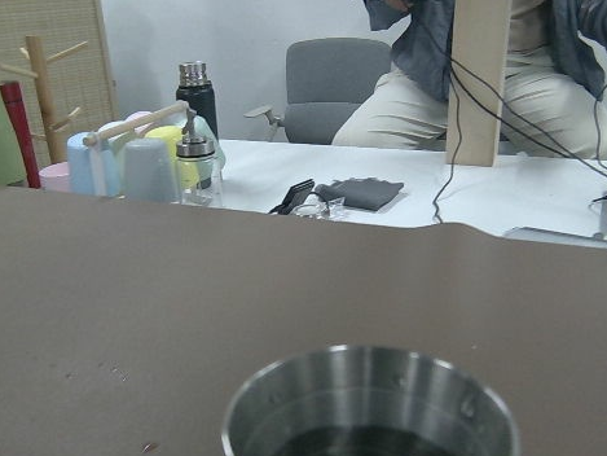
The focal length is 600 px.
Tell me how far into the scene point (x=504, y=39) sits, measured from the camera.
110.9 centimeters
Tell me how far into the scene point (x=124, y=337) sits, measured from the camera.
47.9 centimeters
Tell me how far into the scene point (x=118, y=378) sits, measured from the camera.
42.8 centimeters
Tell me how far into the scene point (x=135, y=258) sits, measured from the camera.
62.1 centimeters
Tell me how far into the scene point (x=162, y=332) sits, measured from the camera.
48.5 centimeters
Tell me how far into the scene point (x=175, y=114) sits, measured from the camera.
101.4 centimeters
